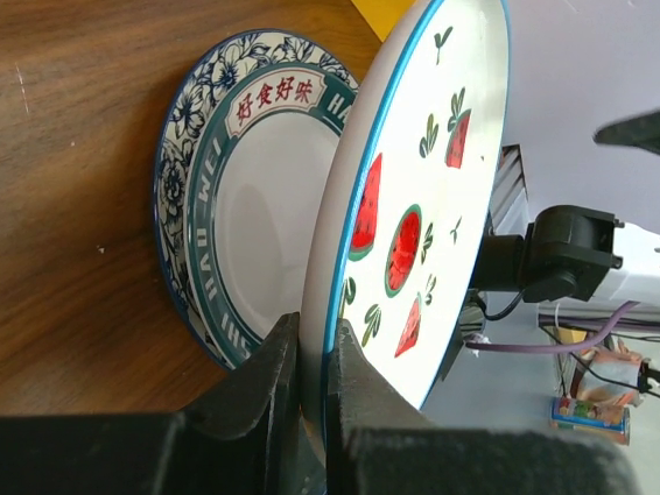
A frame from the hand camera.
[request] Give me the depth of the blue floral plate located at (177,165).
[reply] 20.9cm
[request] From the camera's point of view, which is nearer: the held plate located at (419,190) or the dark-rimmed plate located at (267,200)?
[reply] the held plate
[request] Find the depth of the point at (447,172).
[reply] 22.8cm
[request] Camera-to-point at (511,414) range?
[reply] 64.4cm
